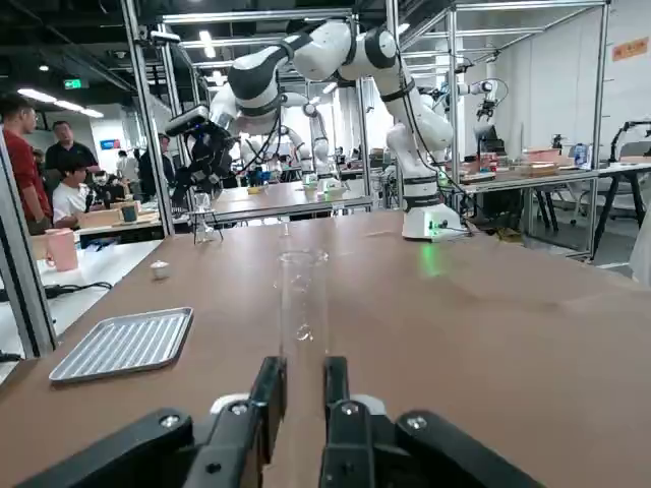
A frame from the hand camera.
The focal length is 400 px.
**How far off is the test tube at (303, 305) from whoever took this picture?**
I'd say 5.5 inches.

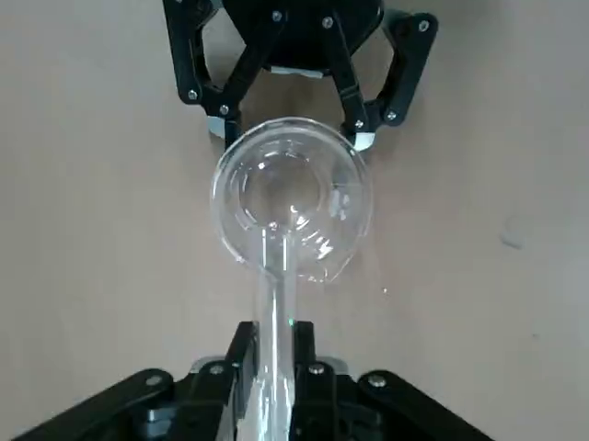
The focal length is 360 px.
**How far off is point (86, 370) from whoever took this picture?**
I'd say 10.6 inches.

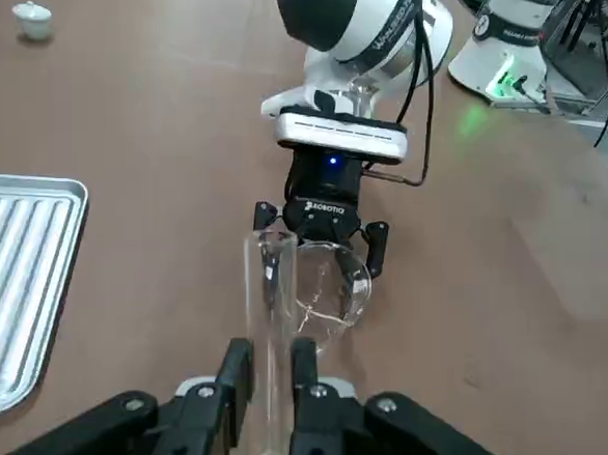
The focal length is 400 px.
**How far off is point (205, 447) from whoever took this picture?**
I'd say 3.3 inches.

